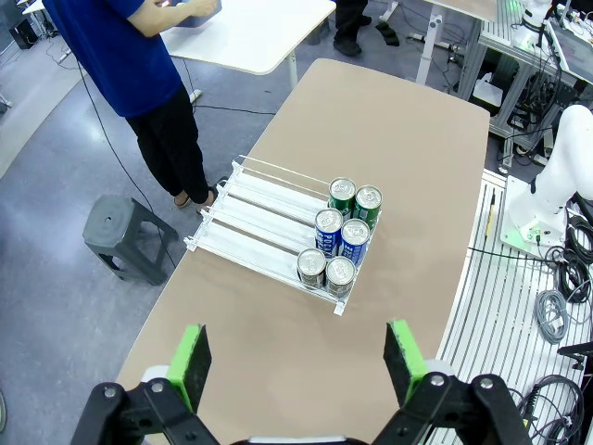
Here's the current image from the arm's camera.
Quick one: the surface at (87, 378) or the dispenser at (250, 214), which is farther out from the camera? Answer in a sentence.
The surface at (87, 378) is the farther one.
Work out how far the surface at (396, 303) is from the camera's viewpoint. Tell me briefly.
Depth: 66.4 centimetres.
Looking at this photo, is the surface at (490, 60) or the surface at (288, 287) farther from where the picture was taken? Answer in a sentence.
The surface at (490, 60) is further.
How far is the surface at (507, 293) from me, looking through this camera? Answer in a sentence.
Its depth is about 77.9 centimetres.
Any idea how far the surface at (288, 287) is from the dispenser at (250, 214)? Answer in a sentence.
They're about 19.6 centimetres apart.
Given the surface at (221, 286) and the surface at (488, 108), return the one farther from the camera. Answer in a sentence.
The surface at (488, 108) is further away.
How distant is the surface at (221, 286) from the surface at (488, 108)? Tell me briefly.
About 192.9 centimetres apart.
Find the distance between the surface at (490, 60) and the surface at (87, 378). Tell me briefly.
315.3 centimetres
